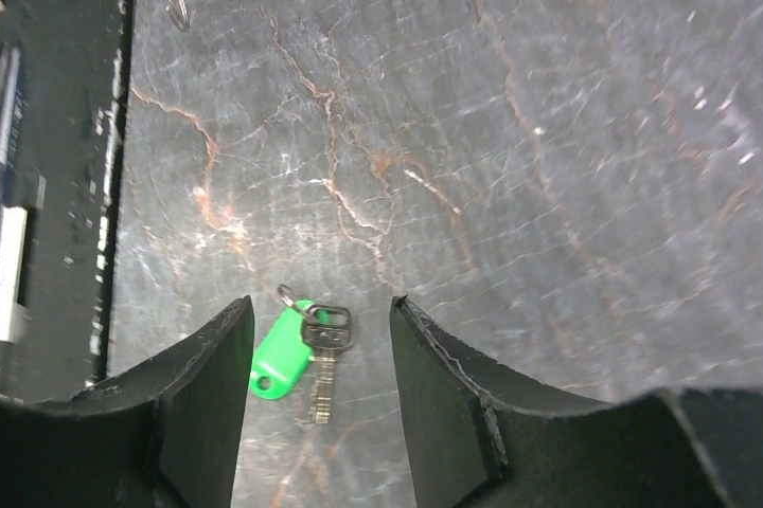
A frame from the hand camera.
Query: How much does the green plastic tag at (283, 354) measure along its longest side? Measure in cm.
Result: ~3.5 cm
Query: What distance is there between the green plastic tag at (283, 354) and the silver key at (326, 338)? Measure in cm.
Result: ~2.1 cm
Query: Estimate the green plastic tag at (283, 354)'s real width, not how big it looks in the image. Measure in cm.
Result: ~2.2 cm
